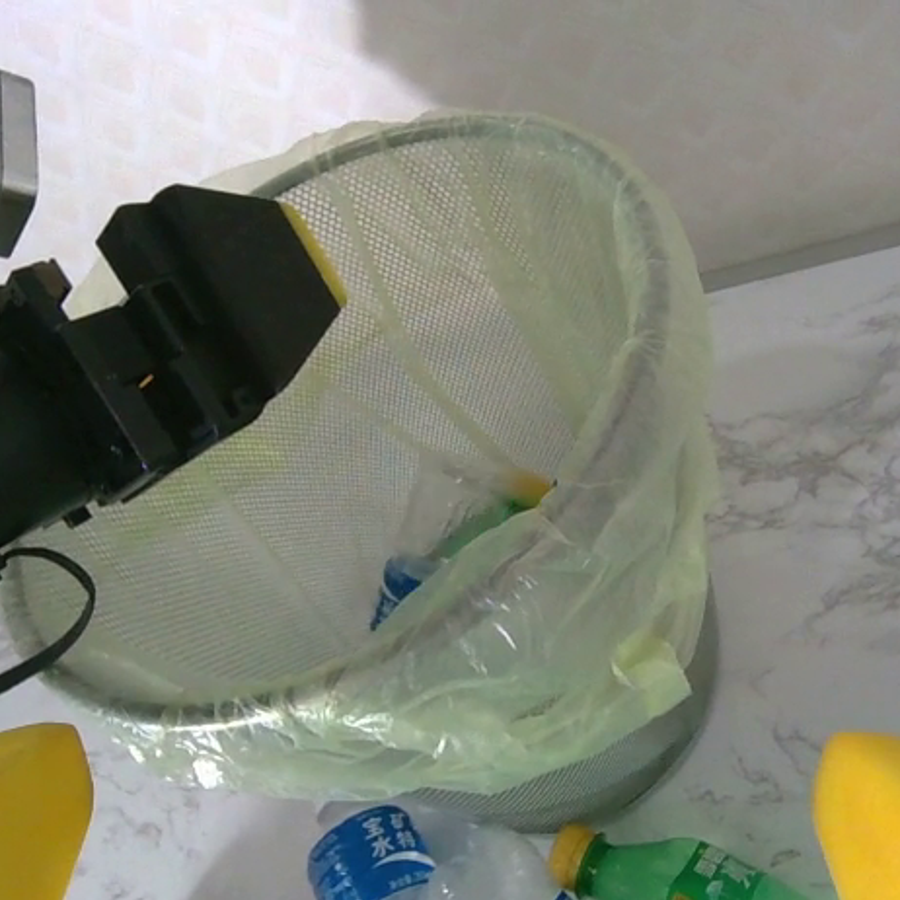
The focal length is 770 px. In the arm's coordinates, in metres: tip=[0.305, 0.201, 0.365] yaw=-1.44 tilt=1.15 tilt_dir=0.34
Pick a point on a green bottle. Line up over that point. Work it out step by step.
Green bottle: pixel (702, 887)
Spot straight below the gripper: below the image
Error right in the image ≈ -0.018 m
Error up in the image ≈ 0.036 m
Image right, in the arm's axes = (cos(yaw), sin(yaw)) = (cos(-1.44), sin(-1.44)) = (0.130, -0.991)
Image up, in the arm's axes = (-sin(yaw), cos(yaw)) = (0.991, 0.130)
Move = error right × image right + error up × image up = -0.018 × (0.130, -0.991) + 0.036 × (0.991, 0.130) = (0.033, 0.023) m
Goal = tip + move = (0.305, 0.201) + (0.033, 0.023) = (0.338, 0.224) m
Length of the move = √(0.033² + 0.023²) = 0.040 m
Lined up before the move (within 0.02 m)? 0.040 ≥ 0.02, so no
